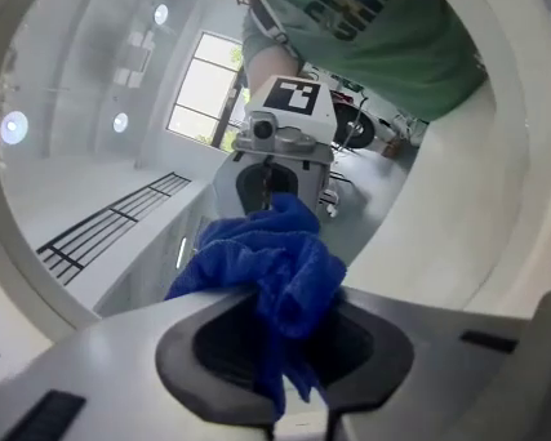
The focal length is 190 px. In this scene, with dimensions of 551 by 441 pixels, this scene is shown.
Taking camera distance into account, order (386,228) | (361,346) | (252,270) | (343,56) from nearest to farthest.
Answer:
(361,346) → (252,270) → (343,56) → (386,228)

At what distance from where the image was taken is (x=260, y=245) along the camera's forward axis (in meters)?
0.104

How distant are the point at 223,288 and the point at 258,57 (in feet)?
1.807

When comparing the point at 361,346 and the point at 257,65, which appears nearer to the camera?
the point at 361,346

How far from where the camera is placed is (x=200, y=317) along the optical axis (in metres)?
0.070

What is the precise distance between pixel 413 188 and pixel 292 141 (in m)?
0.472

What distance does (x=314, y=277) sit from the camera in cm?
8.9

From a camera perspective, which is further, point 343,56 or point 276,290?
point 343,56

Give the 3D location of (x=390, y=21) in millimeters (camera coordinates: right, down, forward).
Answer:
(245, -401, 238)

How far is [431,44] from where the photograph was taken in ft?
0.802

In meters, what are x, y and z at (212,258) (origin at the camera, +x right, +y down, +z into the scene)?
(-0.032, 0.020, 0.099)

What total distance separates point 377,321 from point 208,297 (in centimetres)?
7.1

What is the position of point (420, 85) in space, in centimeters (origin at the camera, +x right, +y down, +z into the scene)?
(36.3, -31.8, 34.1)

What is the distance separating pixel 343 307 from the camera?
82 millimetres

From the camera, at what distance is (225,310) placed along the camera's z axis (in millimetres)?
77

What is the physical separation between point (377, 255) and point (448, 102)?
1.518 ft

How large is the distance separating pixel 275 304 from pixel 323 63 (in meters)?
0.564

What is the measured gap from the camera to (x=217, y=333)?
0.241 ft

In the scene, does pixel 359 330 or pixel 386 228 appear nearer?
pixel 359 330

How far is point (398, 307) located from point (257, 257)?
6.8 cm

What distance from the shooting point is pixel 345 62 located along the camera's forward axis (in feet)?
1.215

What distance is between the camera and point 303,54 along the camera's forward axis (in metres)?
0.400

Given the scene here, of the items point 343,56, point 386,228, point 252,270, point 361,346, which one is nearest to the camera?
point 361,346
